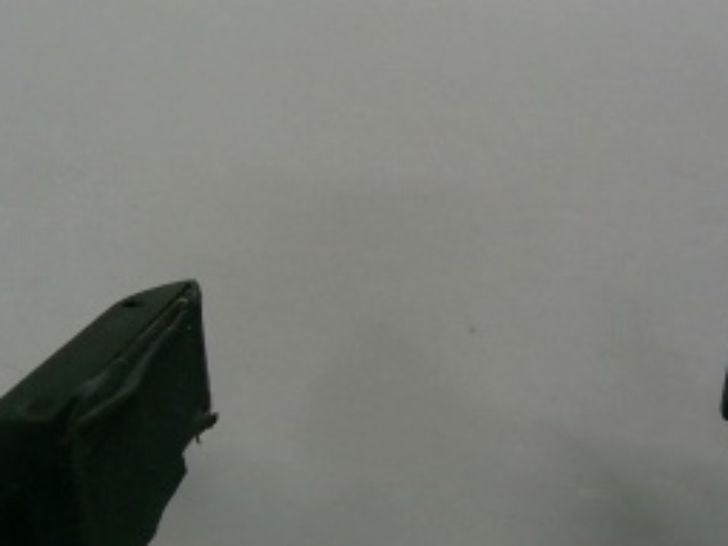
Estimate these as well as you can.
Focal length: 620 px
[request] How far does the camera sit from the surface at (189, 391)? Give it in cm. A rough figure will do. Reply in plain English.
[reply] Measured from the camera, the surface at (189, 391) is 9 cm away.
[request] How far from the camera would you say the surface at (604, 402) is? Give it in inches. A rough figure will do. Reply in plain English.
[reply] In camera coordinates, the surface at (604, 402) has a depth of 5 in.
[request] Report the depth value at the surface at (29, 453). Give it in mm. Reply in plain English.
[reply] The distance between the lens and the surface at (29, 453) is 63 mm.
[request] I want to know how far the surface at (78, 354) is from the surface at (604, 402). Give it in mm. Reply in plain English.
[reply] The real-world distance between the surface at (78, 354) and the surface at (604, 402) is approximately 104 mm.
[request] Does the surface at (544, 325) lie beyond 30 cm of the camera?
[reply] No.
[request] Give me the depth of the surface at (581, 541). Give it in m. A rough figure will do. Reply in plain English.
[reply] The surface at (581, 541) lies at roughly 0.12 m from the camera.
